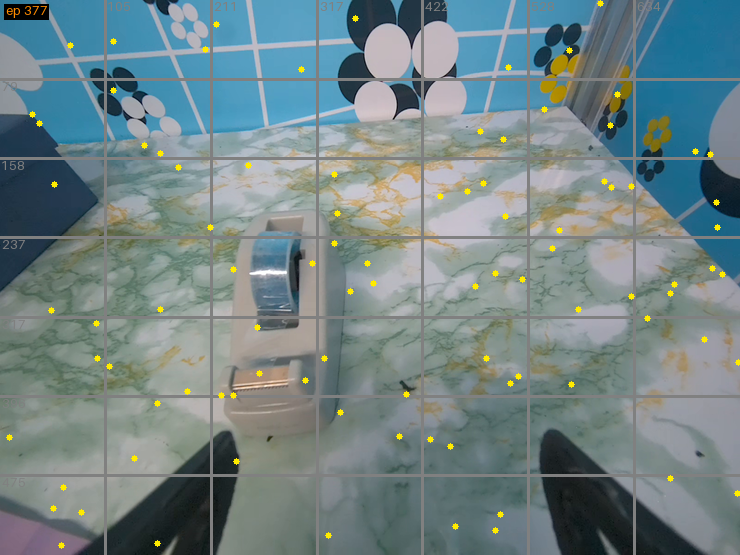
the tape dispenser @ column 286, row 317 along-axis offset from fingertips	7.5 centimeters
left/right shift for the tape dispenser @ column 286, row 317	5.2 centimeters to the left
